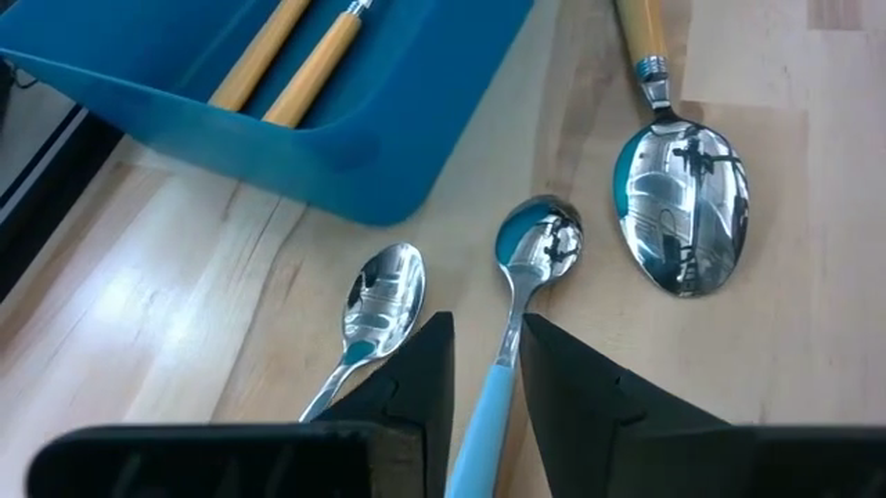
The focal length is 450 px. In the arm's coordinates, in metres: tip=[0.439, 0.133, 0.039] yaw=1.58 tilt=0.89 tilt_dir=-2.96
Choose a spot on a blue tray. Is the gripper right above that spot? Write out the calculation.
Blue tray: pixel (348, 154)
Where the gripper would land: (503, 371)
Error right in the picture ≈ -0.036 m
Error up in the picture ≈ 0.050 m
Picture right, in the arm's axes = (cos(yaw), sin(yaw)) = (cos(1.58), sin(1.58)) = (-0.009, 1.000)
Picture up, in the arm's axes = (-sin(yaw), cos(yaw)) = (-1.000, -0.009)
Move = error right × picture right + error up × picture up = -0.036 × (-0.009, 1.000) + 0.050 × (-1.000, -0.009) = (-0.050, -0.036) m
New position = tip + move = (0.439, 0.133) + (-0.050, -0.036) = (0.389, 0.097) m
Distance to move = √((-0.050)² + (-0.036)²) = 0.062 m
Lined up (within 0.02 m)? 0.062 ≥ 0.02, so no
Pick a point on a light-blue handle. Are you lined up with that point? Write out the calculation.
Light-blue handle: pixel (482, 435)
Where the gripper would land: (503, 371)
Error right in the picture ≈ -0.007 m
Error up in the picture ≈ -0.019 m
Picture right, in the arm's axes = (cos(yaw), sin(yaw)) = (cos(1.58), sin(1.58)) = (-0.009, 1.000)
Picture up, in the arm's axes = (-sin(yaw), cos(yaw)) = (-1.000, -0.009)
Move = error right × picture right + error up × picture up = -0.007 × (-0.009, 1.000) + (-0.019) × (-1.000, -0.009) = (0.019, -0.007) m
New position = tip + move = (0.439, 0.133) + (0.019, -0.007) = (0.458, 0.126) m
Distance to move = √(0.019² + (-0.007)²) = 0.02025 m
Lined up (within 0.02 m)? 0.02025 ≥ 0.02, so no
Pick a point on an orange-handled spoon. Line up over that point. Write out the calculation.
Orange-handled spoon: pixel (679, 208)
Where the gripper would land: (503, 371)
Error right in the picture ≈ 0.063 m
Error up in the picture ≈ 0.050 m
Picture right, in the arm's axes = (cos(yaw), sin(yaw)) = (cos(1.58), sin(1.58)) = (-0.009, 1.000)
Picture up, in the arm's axes = (-sin(yaw), cos(yaw)) = (-1.000, -0.009)
Move = error right × picture right + error up × picture up = 0.063 × (-0.009, 1.000) + 0.050 × (-1.000, -0.009) = (-0.051, 0.063) m
New position = tip + move = (0.439, 0.133) + (-0.051, 0.063) = (0.388, 0.196) m
Distance to move = √((-0.051)² + 0.063²) = 0.081 m
Lined up to begin with (within 0.02 m)? 0.081 ≥ 0.02, so no
